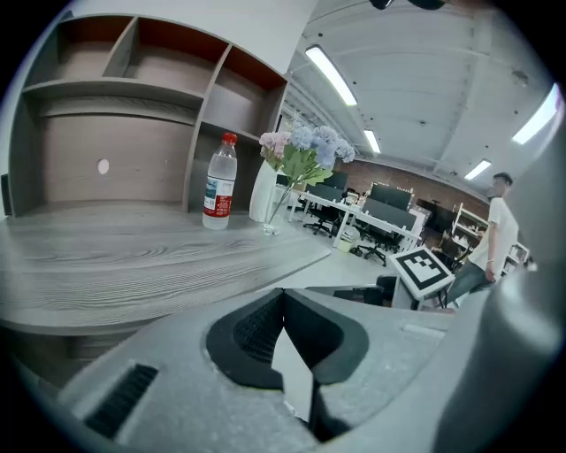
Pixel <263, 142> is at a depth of 0.361 m.
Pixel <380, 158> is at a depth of 4.438 m.
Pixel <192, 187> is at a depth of 0.420 m.
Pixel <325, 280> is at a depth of 1.496 m.
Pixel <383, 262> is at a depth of 2.398 m.
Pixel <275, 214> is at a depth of 0.387 m.
